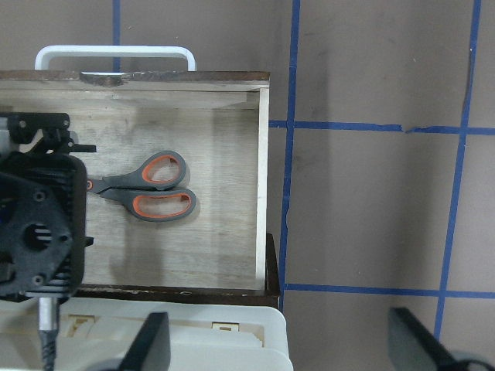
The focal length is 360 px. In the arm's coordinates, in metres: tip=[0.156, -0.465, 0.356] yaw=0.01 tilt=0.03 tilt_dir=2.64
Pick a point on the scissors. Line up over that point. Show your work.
Scissors: at (134, 188)
Going straight down, the gripper lands at: (268, 229)
Gap right in the picture ≈ -0.146 m
Gap up in the picture ≈ 0.038 m
Picture right, in the arm's axes = (cos(yaw), sin(yaw)) = (cos(0.01), sin(0.01)) = (1.000, 0.010)
Picture up, in the arm's axes = (-sin(yaw), cos(yaw)) = (-0.010, 1.000)
Move = gap right · picture right + gap up · picture up = -0.146 · (1.000, 0.010) + 0.038 · (-0.010, 1.000) = (-0.146, 0.037) m
New position = tip + move = (0.156, -0.465) + (-0.146, 0.037) = (0.010, -0.428) m
Distance to move = √((-0.146)² + 0.037²) = 0.151 m
Lined up to begin with (within 0.02 m)? 0.151 ≥ 0.02, so no
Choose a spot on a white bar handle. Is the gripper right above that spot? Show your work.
White bar handle: at (50, 52)
Going straight down, the gripper lands at: (268, 229)
Gap right in the picture ≈ -0.216 m
Gap up in the picture ≈ 0.182 m
Picture right, in the arm's axes = (cos(yaw), sin(yaw)) = (cos(0.01), sin(0.01)) = (1.000, 0.010)
Picture up, in the arm's axes = (-sin(yaw), cos(yaw)) = (-0.010, 1.000)
Move = gap right · picture right + gap up · picture up = -0.216 · (1.000, 0.010) + 0.182 · (-0.010, 1.000) = (-0.218, 0.180) m
New position = tip + move = (0.156, -0.465) + (-0.218, 0.180) = (-0.062, -0.285) m
Distance to move = √((-0.218)² + 0.180²) = 0.283 m
Lined up (within 0.02 m)? 0.283 ≥ 0.02, so no
